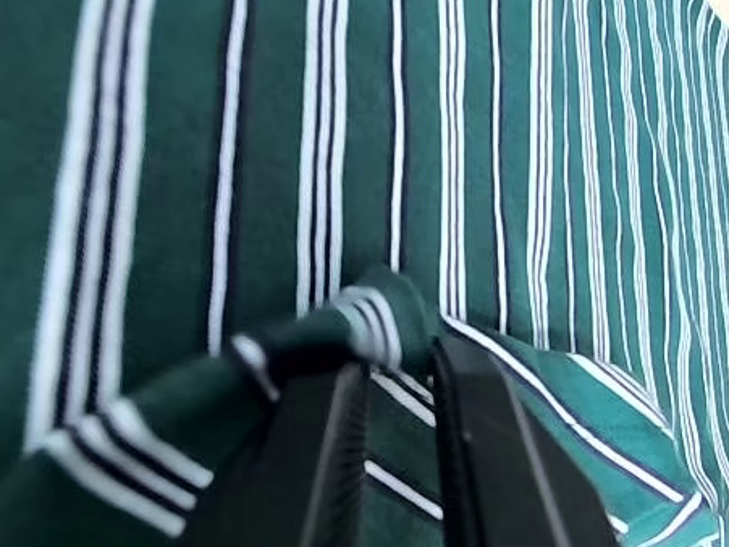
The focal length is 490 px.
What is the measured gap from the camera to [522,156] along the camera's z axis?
17.3 cm

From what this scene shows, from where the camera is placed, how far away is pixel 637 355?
20.5cm

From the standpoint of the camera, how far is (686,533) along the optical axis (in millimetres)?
170

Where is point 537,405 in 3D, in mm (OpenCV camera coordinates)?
(49, 37, 137)

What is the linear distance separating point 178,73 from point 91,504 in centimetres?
8.4

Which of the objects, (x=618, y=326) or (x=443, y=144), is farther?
(x=618, y=326)

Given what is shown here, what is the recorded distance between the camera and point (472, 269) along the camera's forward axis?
0.15 meters

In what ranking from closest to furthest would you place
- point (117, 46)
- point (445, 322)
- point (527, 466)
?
1. point (527, 466)
2. point (117, 46)
3. point (445, 322)

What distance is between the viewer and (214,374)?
0.09m

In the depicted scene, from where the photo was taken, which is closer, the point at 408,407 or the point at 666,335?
the point at 408,407

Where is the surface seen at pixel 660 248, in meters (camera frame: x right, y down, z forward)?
(0.138, -0.011, 0.234)

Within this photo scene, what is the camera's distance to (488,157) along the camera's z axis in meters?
0.16

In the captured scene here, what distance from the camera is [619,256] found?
0.679 ft

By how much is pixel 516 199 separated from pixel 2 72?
0.458 feet

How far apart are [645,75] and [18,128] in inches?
10.17

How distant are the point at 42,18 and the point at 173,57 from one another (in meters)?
0.02

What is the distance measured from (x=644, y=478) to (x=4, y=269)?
0.18 m

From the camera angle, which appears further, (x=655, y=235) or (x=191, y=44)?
(x=655, y=235)

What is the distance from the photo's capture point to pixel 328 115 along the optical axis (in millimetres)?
123

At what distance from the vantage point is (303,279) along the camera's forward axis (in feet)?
0.36

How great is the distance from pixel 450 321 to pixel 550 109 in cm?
9.9

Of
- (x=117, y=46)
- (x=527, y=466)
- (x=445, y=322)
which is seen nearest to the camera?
(x=527, y=466)

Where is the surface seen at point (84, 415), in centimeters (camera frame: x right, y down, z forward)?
(-5.0, 2.5, 8.5)
